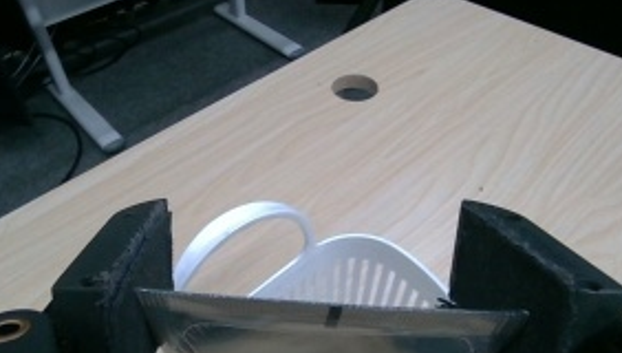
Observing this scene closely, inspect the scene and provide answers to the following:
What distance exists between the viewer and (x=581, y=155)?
45.9cm

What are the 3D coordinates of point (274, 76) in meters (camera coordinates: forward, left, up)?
(0.547, 0.042, 0.113)

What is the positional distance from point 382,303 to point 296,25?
1.816 metres

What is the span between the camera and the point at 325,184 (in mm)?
430

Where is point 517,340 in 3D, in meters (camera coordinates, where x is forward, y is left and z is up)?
(0.083, -0.035, -0.028)

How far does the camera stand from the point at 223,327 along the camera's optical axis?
7.0 centimetres

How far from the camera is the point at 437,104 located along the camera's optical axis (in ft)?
1.673

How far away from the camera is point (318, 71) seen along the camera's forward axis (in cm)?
55.4

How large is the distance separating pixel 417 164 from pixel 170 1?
6.436 ft

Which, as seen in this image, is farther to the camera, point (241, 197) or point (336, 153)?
point (336, 153)

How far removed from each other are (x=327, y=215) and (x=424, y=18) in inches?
13.93

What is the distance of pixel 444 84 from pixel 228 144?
24.4 cm

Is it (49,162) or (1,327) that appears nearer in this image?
(1,327)

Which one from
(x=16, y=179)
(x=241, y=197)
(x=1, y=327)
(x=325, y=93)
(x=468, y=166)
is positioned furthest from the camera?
(x=16, y=179)

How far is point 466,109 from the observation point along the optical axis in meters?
0.506

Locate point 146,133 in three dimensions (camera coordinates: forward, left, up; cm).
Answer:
(149.0, 52.2, 13.6)

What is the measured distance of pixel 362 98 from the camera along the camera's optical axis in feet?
1.766

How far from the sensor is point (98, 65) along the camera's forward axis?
1763mm

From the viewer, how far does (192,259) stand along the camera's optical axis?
0.187 meters

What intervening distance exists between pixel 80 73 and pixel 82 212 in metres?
1.535

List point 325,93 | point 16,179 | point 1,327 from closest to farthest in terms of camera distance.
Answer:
point 1,327, point 325,93, point 16,179

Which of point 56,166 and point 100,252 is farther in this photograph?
point 56,166

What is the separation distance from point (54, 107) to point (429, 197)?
5.049 ft
